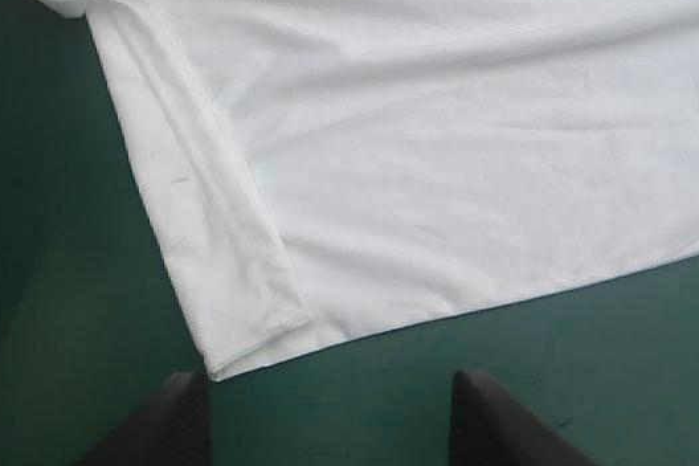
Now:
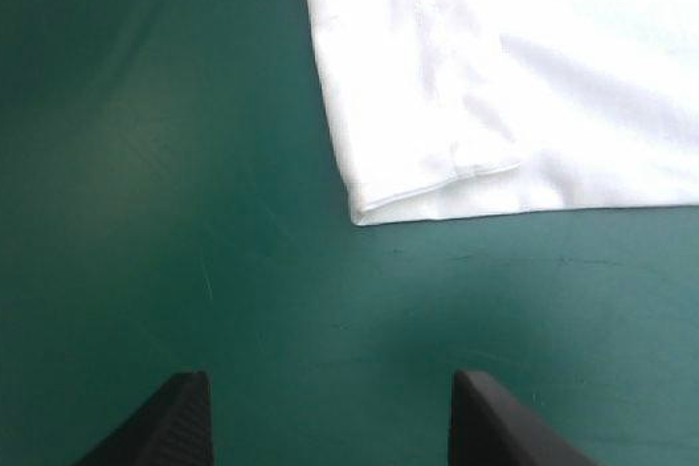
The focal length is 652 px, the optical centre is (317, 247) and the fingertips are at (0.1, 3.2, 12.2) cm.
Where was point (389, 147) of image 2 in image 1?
[225, 324]
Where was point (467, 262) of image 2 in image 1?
[294, 390]
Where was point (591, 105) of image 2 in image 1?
[346, 272]
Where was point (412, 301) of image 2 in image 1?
[263, 426]
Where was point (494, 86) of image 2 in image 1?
[284, 271]
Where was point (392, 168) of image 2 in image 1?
[229, 338]
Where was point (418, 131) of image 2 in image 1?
[242, 309]
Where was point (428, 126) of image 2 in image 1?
[247, 305]
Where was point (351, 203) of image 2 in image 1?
[207, 367]
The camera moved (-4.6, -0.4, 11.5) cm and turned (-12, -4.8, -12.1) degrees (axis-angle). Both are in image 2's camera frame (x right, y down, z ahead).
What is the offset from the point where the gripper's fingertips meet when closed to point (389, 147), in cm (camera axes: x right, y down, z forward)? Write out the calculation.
Same point in image 1: (225, 324)
Lens distortion: small
Without the rotation = (225, 324) rotated by (12, 4.8, 12.1) degrees = (280, 173)
Shift in x = 280 - 389 = -109 px
Pixels from centre = 280 - 317 = -37 px
Depth = (focal length · move right - pixels from centre · move ahead) / shift = (652 · (-4.6) - (-37) · 11.5) / (-109) = (-2999.2 - (-425.5)) / (-109) = -2573.7 / (-109) = 23.6 cm
Right of the camera = (x - centre x) · depth / focal length = (389 - 317) · 23.6 / 652 = 2.6 cm
Down from the camera = (y - centre y) · depth / focal length = (147 - 247) · 23.6 / 652 = -3.6 cm
Offset = (right, down, depth) - fingertips = (2.6, -3.6, 23.6) - (0.1, 3.2, 12.2) = (2.5, -6.8, 11.4) cm
Is that point where the fingertips would close? no
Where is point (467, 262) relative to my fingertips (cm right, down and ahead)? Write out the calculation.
Same point in image 1: (294, 390)
Lens distortion: small
Without the rotation = (294, 390) rotated by (12, 4.8, 12.1) degrees = (334, 250)
Shift in x = 334 - 467 = -133 px
Pixels from centre = 334 - 317 = 17 px
Depth = (focal length · move right - pixels from centre · move ahead) / shift = (652 · (-4.6) - 17 · 11.5) / (-133) = (-2999.2 - 195.5) / (-133) = -3194.7 / (-133) = 24.0 cm
Right of the camera = (x - centre x) · depth / focal length = (467 - 317) · 24.0 / 652 = 5.5 cm
Down from the camera = (y - centre y) · depth / focal length = (262 - 247) · 24.0 / 652 = 0.6 cm
Offset = (right, down, depth) - fingertips = (5.5, 0.6, 24.0) - (0.1, 3.2, 12.2) = (5.4, -2.6, 11.8) cm
Is that point where the fingertips would close? no
